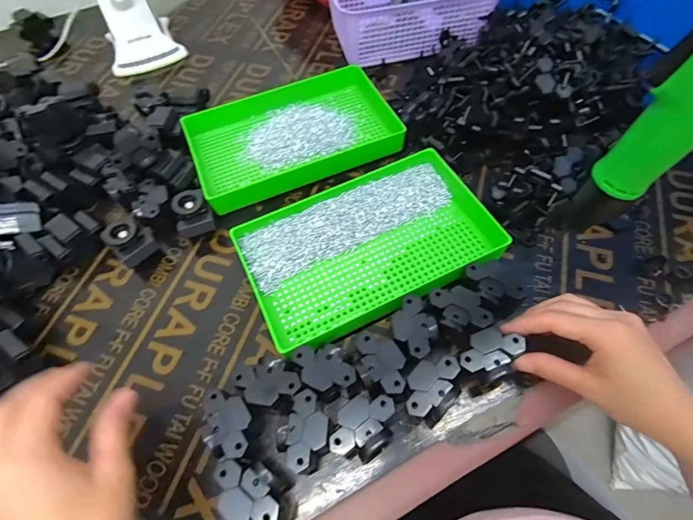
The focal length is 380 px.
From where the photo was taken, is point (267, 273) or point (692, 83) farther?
point (267, 273)

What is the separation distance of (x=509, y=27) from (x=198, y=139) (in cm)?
42.8

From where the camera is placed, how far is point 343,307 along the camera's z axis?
374 millimetres

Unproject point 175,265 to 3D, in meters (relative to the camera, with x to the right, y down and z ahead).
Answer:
(-0.188, 0.006, 0.427)

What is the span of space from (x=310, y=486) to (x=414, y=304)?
173 mm

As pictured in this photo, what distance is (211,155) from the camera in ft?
1.617

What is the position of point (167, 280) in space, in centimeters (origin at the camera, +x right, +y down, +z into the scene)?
(-19.2, 2.3, 41.7)

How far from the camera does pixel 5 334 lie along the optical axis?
34.9 cm

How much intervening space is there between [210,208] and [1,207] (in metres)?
0.214

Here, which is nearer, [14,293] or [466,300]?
[466,300]

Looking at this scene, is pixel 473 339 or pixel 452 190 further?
pixel 452 190

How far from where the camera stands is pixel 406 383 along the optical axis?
30.4 cm

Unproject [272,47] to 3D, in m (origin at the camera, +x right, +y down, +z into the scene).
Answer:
(-0.118, -0.341, 0.628)

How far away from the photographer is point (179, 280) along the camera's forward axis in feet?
1.370

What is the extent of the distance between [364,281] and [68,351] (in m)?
0.297

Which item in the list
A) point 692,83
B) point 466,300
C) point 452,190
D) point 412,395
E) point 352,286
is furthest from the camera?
point 452,190

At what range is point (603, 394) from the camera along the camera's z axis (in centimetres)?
28.0

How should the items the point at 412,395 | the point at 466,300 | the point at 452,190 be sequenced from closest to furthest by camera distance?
the point at 412,395, the point at 466,300, the point at 452,190

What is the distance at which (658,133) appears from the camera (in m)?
0.208

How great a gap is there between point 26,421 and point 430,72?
55.7cm

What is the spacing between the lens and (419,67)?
1.746ft

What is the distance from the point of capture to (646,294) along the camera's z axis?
37.0 cm

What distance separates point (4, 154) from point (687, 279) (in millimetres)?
758
